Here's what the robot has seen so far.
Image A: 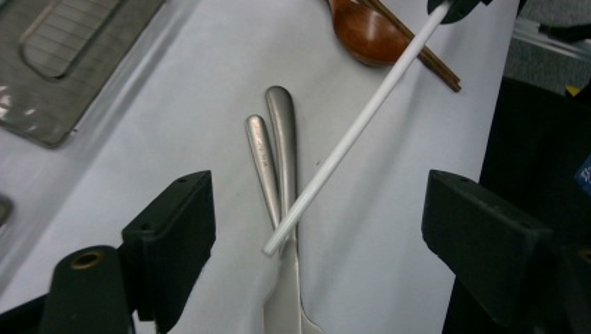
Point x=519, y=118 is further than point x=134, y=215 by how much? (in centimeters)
Point x=519, y=118 is farther by 9.9cm.
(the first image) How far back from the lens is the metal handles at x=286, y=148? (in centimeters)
The metal handles at x=286, y=148 sits about 19.7cm away.
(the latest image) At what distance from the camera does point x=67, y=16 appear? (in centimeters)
Maybe 16.3cm.
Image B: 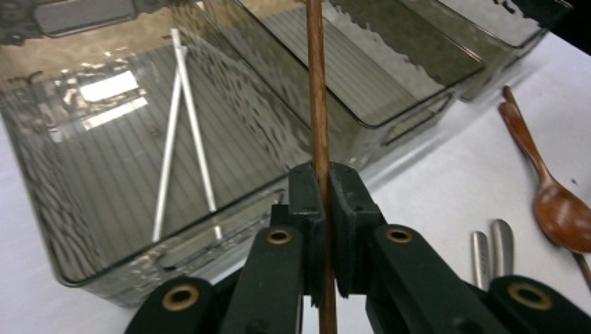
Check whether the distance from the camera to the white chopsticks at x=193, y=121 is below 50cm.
yep
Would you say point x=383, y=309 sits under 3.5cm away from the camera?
nope
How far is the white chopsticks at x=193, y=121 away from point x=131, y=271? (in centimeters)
~15.6cm
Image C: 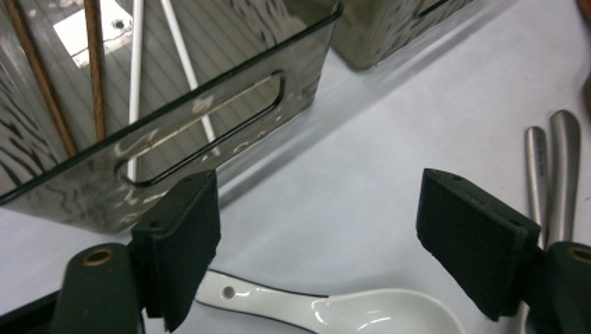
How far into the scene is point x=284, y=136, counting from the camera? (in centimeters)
Looks like 19.3cm.
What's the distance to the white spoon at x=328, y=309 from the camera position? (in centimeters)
About 16.1cm.
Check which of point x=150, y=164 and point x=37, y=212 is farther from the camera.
That would be point x=150, y=164.
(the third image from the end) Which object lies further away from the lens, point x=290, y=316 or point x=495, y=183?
That's point x=495, y=183.
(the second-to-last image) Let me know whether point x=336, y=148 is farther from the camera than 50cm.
nope
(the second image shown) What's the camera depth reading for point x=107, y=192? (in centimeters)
I'd estimate 23.4cm.
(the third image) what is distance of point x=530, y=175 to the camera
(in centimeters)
That's 19.4cm.
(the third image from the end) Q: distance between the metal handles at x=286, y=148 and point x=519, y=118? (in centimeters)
approx 23.7cm
